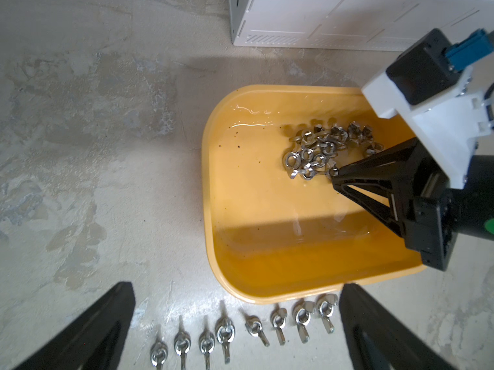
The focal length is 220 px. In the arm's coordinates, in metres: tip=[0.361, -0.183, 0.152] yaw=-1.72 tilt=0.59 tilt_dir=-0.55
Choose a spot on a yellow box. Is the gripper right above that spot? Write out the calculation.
Yellow box: pixel (293, 242)
Where the gripper would land: (215, 249)
Gap right in the picture ≈ 0.098 m
Gap up in the picture ≈ -0.016 m (measured parallel to the ground, though from here the point appears above the landing spot)
Picture right, in the arm's axes = (cos(yaw), sin(yaw)) = (cos(-1.72), sin(-1.72)) = (-0.149, -0.989)
Picture up, in the arm's axes = (-sin(yaw), cos(yaw)) = (0.989, -0.149)
Move = gap right × picture right + gap up × picture up = 0.098 × (-0.149, -0.989) + (-0.016) × (0.989, -0.149) = (-0.030, -0.095) m
Target = tip + move = (0.361, -0.183) + (-0.030, -0.095) = (0.331, -0.278) m
Distance to move = √((-0.030)² + (-0.095)²) = 0.100 m
Lined up (within 0.02 m)? 0.100 ≥ 0.02, so no
